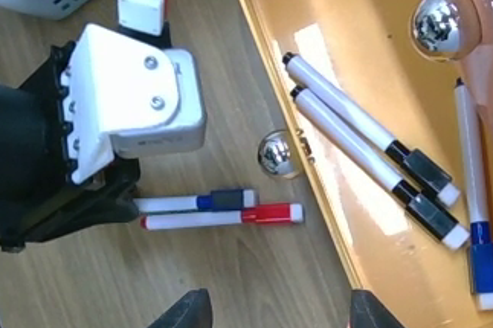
1. If arms enter from the left and right edges of the photo and the nearer arm always does the grasp, should the right arm take the chrome knob at column 446, row 31?
yes
2. Reading the image line by line, starting at the top like a page of text, which of the chrome knob at column 446, row 31 or the blue-capped marker at column 484, row 257 comes later?
the blue-capped marker
3. If the blue-capped marker at column 484, row 257 is ranked as less distant from the camera than the chrome knob at column 446, row 31, is that ranking wrong or correct?
wrong
4. Was the camera aimed too far left to have the chrome knob at column 446, row 31 centred?
yes
5. Would the blue-capped marker at column 484, row 257 have to move leftward in the picture to reach its centre?
yes
